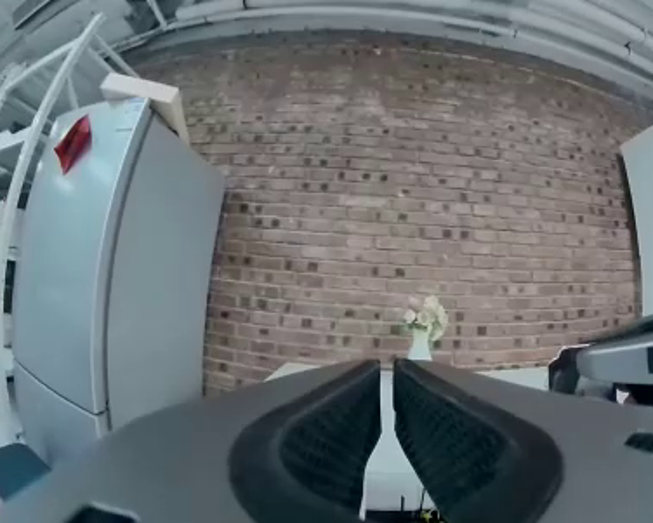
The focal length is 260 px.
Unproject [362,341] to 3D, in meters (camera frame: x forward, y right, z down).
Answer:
(1.086, 0.141, 0.338)

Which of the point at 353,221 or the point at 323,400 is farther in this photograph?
the point at 353,221

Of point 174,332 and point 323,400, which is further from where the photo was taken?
point 174,332

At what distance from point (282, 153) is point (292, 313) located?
752 millimetres

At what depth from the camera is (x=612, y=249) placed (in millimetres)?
895

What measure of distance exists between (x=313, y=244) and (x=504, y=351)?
38.76 inches

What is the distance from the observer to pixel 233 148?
1.282 m

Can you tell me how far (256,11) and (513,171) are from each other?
1721 millimetres

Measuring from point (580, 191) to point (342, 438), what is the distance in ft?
5.406

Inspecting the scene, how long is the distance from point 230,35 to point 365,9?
0.953m

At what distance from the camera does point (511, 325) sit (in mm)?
980

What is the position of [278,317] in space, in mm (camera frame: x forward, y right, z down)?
(1153, -208, 240)

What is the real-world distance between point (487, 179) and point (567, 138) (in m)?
0.658

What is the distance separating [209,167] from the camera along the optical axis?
102.9 cm

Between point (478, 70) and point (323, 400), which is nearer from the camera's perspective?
point (323, 400)

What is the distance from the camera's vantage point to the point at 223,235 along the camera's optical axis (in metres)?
1.236

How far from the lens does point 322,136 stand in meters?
1.211

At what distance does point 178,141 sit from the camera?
2.693 feet

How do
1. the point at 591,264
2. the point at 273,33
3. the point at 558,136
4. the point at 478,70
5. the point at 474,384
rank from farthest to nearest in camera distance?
the point at 273,33 → the point at 478,70 → the point at 558,136 → the point at 591,264 → the point at 474,384

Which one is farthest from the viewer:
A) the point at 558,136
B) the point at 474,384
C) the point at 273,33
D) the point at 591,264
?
the point at 273,33

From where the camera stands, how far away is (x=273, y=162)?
1236mm

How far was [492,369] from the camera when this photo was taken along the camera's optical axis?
38.50 inches

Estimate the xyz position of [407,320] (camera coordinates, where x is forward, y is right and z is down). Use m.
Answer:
(0.830, 0.259, 0.200)
